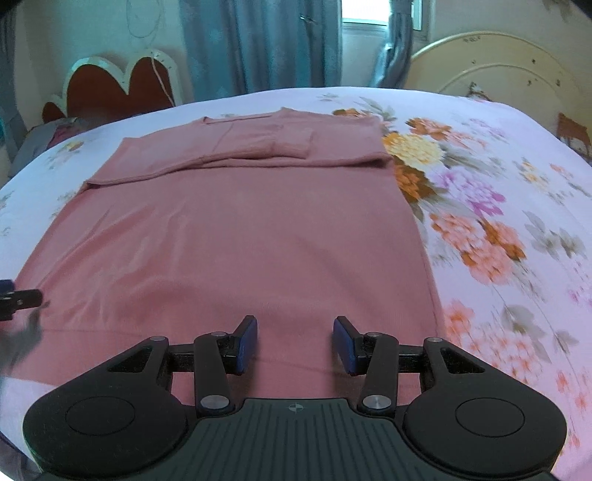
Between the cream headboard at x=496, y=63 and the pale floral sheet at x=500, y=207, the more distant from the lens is the cream headboard.
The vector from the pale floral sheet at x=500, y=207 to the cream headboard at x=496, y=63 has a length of 153.7 centimeters.
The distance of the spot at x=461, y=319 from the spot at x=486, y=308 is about 3.0 centimeters.
